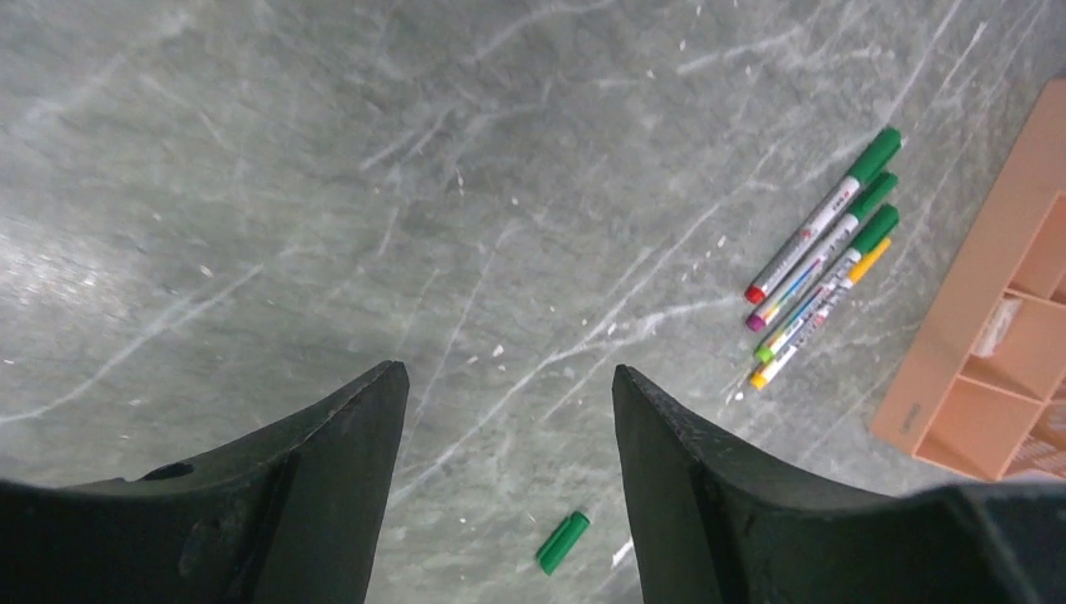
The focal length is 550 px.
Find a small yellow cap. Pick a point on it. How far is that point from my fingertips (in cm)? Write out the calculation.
Where the fingertips would meet: pixel (509, 369), depth ≈ 14.9 cm
Small yellow cap: pixel (871, 257), depth ≈ 37.6 cm
Forward = object depth − fingertip depth = 37.6 − 14.9 = 22.7 cm
Right of the fingertips ≈ 24.4 cm
Down from the fingertips ≈ -5.1 cm
Straight-line distance = √(forward² + right² + down²) = √(22.7² + 24.4² + (-5.1)²) = 33.7 cm
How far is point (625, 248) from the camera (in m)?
0.27
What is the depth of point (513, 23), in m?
0.20
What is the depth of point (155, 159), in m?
0.17
